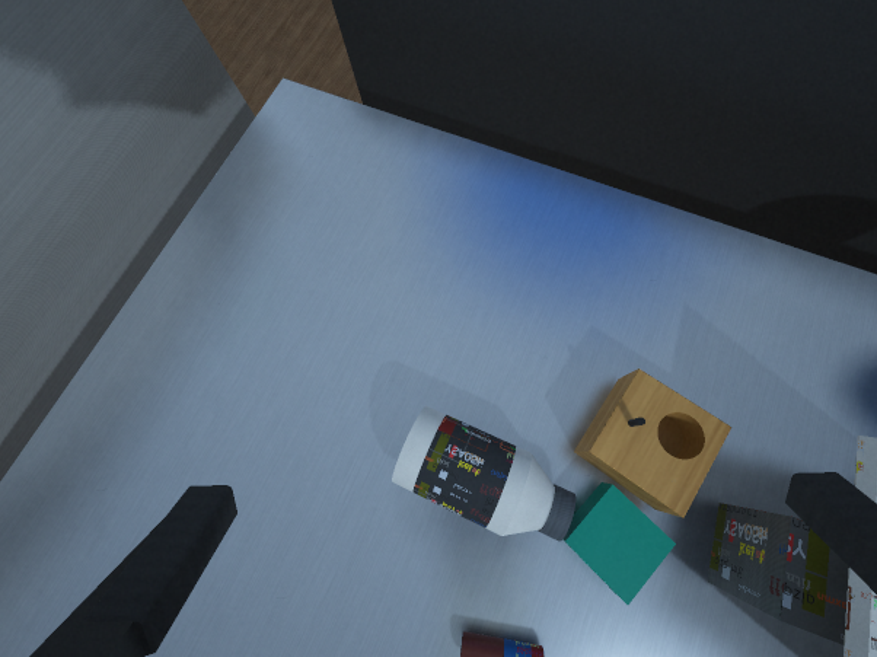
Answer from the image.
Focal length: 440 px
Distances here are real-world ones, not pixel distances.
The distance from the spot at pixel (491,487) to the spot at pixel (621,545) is 3.6 in.
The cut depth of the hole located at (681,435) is 1.1 in.
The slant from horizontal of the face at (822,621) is 0 degrees.
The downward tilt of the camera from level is 74 degrees.
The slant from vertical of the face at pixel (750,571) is 0 degrees.
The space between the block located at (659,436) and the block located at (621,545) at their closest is 0.2 in.
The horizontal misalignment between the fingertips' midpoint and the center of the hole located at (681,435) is 4.9 in.
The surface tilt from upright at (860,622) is 40 degrees.
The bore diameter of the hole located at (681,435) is 1.1 in.
